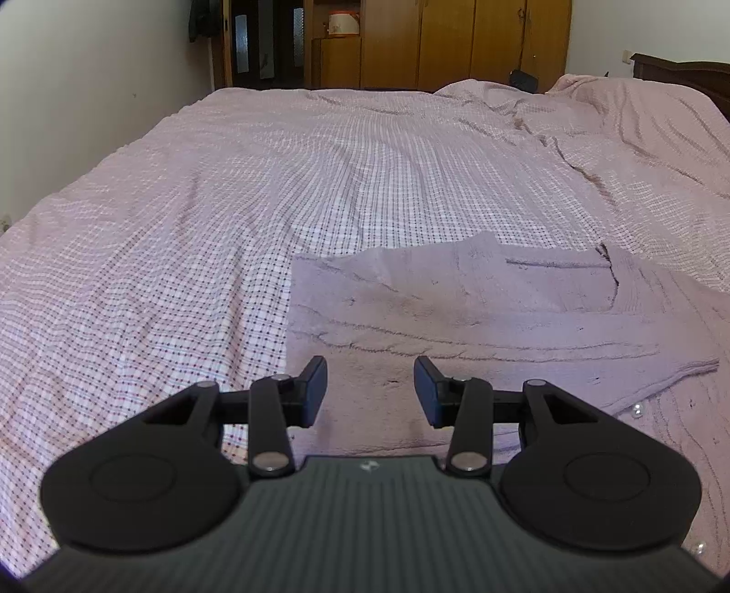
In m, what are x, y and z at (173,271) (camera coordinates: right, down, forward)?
(-0.190, -0.015, 0.285)

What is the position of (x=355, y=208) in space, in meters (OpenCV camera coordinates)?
(-0.019, -0.089, 0.382)

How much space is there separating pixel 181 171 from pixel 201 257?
0.276 meters

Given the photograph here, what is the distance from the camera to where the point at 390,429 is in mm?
186

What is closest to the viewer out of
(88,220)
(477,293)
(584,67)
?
(477,293)

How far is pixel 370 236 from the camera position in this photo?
0.342 m

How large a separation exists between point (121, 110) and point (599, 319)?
2495 mm

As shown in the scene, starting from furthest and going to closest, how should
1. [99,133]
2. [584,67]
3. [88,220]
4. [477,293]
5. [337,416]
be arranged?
[584,67] → [99,133] → [88,220] → [477,293] → [337,416]

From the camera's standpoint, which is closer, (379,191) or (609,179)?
(379,191)

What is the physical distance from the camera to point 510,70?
2266mm

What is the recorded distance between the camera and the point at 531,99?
3.533 ft

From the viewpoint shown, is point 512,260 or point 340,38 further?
point 340,38

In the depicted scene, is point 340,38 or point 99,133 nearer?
point 99,133

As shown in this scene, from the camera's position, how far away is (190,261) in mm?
299

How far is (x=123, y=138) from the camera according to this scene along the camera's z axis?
160.4 cm

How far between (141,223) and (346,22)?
8.804 ft

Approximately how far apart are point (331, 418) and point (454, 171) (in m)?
0.431

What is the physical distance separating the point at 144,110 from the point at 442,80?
2278mm

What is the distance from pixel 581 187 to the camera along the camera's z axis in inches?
19.59

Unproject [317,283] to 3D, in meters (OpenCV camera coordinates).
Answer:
(-0.045, -0.002, 0.281)

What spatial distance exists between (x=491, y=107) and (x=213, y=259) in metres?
1.116

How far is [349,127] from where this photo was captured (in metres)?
0.664

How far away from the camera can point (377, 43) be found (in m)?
2.122
